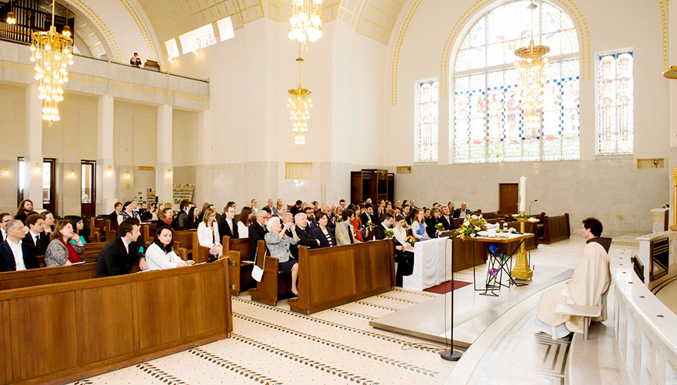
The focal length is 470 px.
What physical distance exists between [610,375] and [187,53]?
21.1 meters

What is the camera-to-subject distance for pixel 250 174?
733 inches

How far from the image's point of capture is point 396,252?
830 cm

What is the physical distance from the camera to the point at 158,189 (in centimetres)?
1845

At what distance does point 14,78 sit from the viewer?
1445 centimetres

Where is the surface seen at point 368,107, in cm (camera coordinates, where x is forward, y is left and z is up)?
(2014, -128, 368)

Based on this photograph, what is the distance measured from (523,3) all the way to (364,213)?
11514mm

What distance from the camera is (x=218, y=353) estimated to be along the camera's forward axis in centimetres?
489

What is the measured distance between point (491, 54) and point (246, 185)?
36.5 feet

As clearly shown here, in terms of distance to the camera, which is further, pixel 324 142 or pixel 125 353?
pixel 324 142

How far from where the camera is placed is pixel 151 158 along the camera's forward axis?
70.2 ft

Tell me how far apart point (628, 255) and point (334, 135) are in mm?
14103

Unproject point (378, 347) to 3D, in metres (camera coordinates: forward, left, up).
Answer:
(5.07, -0.43, -1.69)

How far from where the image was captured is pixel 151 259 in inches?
208

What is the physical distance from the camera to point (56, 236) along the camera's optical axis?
5.91m

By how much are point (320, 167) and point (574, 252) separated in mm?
9733

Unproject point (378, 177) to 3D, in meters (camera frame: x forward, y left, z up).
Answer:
(19.69, -1.71, 0.63)

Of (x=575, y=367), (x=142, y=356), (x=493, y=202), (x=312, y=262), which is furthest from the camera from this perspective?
(x=493, y=202)

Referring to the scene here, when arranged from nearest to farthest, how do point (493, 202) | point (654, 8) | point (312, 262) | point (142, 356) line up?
1. point (142, 356)
2. point (312, 262)
3. point (654, 8)
4. point (493, 202)

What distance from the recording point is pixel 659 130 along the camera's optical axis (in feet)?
48.9

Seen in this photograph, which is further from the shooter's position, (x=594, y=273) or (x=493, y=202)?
(x=493, y=202)

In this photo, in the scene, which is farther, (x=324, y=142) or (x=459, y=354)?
(x=324, y=142)

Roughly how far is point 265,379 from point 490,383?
1965mm
